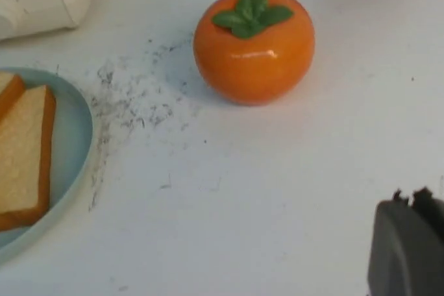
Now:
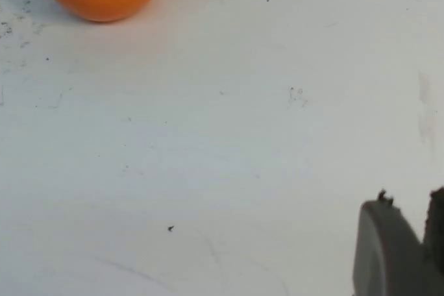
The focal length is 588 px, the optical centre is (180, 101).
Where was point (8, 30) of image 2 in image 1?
[169, 112]
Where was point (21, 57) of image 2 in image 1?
[183, 140]
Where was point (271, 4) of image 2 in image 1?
[416, 83]
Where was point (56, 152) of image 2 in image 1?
[220, 236]
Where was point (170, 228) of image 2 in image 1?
out of view
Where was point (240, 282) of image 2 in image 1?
out of view
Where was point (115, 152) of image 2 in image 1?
[273, 238]
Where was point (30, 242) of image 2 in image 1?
out of view
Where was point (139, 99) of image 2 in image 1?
[291, 185]
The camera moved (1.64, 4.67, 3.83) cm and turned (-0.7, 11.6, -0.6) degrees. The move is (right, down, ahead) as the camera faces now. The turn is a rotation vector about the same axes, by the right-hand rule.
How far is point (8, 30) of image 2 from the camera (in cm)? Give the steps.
Same point in image 1: (169, 112)
Lens distortion: small
Without the rotation = (169, 112) rotated by (0.7, -11.6, 0.6) degrees = (48, 104)
Disparity in y = 104 - 30 = 74 px
Pixels from centre = 104 - 101 = 3 px
Depth = (focal length × move down - pixels from centre × move ahead) / disparity = (588 × 4.67 - 3 × 3.83) / 74 = (2745.96 - 11.49) / 74 = 2734.47 / 74 = 37.0 cm
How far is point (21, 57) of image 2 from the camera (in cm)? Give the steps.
Same point in image 1: (183, 140)
Lens distortion: small
Without the rotation = (183, 140) rotated by (0.7, -11.6, 0.6) degrees = (62, 133)
Disparity in y = 133 - 57 = 76 px
Pixels from centre = 133 - 101 = 32 px
Depth = (focal length × move down - pixels from centre × move ahead) / disparity = (588 × 4.67 - 32 × 3.83) / 76 = (2745.96 - 122.56) / 76 = 2623.4 / 76 = 34.5 cm
